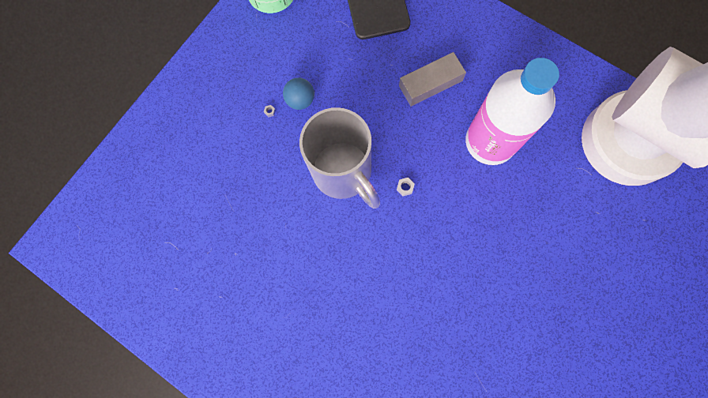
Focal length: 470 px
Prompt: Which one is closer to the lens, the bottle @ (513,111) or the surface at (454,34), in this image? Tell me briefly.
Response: Going with the bottle @ (513,111).

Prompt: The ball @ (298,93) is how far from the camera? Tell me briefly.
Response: Approximately 57 centimeters.

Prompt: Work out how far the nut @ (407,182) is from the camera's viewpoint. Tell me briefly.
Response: Roughly 58 centimeters.

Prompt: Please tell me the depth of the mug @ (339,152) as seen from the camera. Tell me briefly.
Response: The mug @ (339,152) sits about 59 centimeters away.

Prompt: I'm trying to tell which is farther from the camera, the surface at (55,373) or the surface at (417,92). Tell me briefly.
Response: Farther: the surface at (55,373)

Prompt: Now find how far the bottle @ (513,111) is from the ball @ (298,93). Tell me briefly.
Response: Roughly 26 centimeters in a straight line.

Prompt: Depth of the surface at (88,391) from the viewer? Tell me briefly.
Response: It's about 136 centimeters away.

